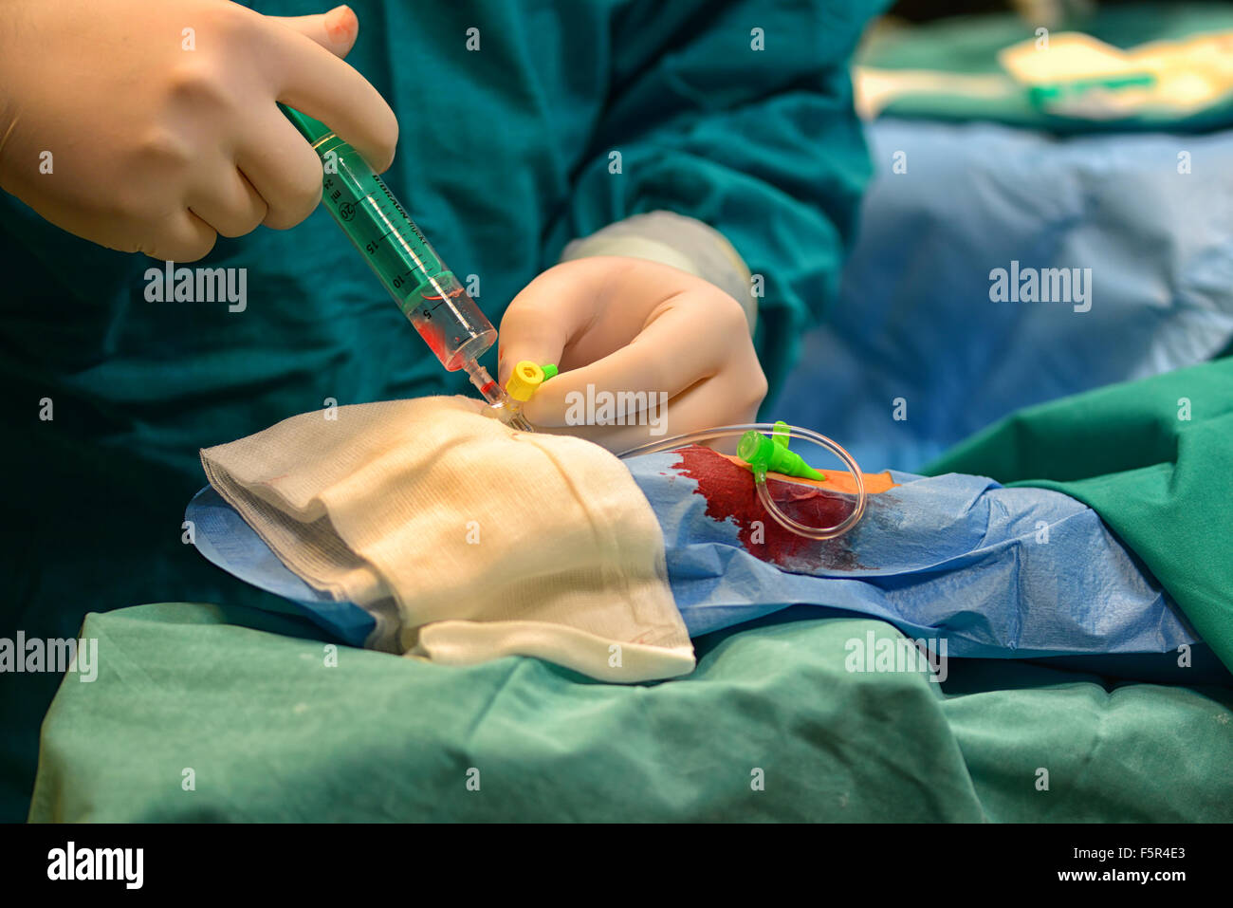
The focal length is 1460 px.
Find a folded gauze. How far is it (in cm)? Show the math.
Position in the image: (464, 534)
Edges: (205, 449), (678, 612)
Size in the image = √((678 - 205)² + (612 - 449)²) = 500 px
True size ≈ 14.4 cm
Distance = focal length · true size / size in the image = 1460 · 14.4 / 500 = 42.0 cm
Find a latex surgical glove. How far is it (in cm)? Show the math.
Position in the image: (632, 352)
Edges: (501, 327), (764, 377)
Size in the image = √((764 - 501)² + (377 - 327)²) = 268 px
True size ≈ 9.4 cm
Distance = focal length · true size / size in the image = 1460 · 9.4 / 268 = 51.2 cm
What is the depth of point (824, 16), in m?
0.662
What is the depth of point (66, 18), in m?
0.423
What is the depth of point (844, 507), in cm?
45.8
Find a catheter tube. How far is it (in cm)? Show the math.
Position in the image: (763, 473)
Edges: (621, 452), (863, 504)
Size in the image = √((863 - 621)² + (504 - 452)²) = 248 px
True size ≈ 7.7 cm
Distance = focal length · true size / size in the image = 1460 · 7.7 / 248 = 45.3 cm
